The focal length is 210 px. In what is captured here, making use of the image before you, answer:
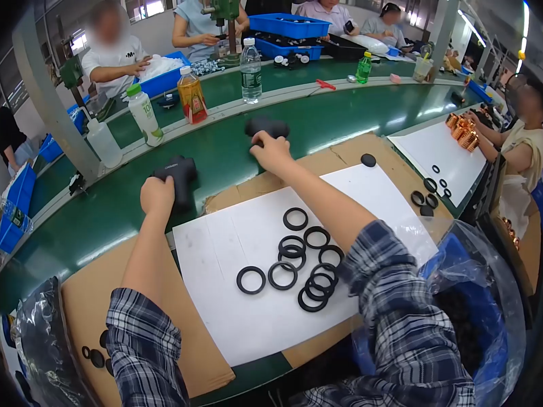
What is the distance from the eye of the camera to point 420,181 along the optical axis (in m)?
0.47

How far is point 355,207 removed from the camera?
0.29 meters

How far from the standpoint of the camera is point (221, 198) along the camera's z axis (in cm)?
43.8

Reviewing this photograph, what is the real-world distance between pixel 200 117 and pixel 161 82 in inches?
15.39

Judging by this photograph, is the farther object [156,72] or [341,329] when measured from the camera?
[156,72]

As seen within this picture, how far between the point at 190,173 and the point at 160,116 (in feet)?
1.38

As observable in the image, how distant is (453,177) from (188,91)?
33.70 inches

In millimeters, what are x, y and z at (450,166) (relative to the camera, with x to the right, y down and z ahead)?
(614, -131, 511)

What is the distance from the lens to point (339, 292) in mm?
320

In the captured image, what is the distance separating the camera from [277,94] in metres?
0.66

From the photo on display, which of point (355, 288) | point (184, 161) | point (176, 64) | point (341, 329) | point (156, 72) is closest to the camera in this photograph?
point (355, 288)

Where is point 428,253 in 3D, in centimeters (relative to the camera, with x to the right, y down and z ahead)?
(34.5, 10.8, 35.2)

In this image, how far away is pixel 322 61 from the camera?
37.11 inches

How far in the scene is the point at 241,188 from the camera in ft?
1.48

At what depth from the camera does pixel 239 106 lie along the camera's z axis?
0.63m

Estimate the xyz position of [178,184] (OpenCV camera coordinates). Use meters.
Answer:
(-0.199, -0.040, 0.412)

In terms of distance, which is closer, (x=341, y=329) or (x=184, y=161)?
(x=341, y=329)

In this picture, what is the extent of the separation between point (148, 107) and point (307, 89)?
0.55m

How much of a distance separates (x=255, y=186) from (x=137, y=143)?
1.350 feet

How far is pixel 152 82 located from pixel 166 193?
649mm

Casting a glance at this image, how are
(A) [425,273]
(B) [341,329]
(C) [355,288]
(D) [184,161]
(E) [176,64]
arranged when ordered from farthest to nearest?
(E) [176,64], (D) [184,161], (A) [425,273], (B) [341,329], (C) [355,288]

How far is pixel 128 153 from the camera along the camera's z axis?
523mm

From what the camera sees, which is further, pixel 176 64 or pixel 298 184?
pixel 176 64
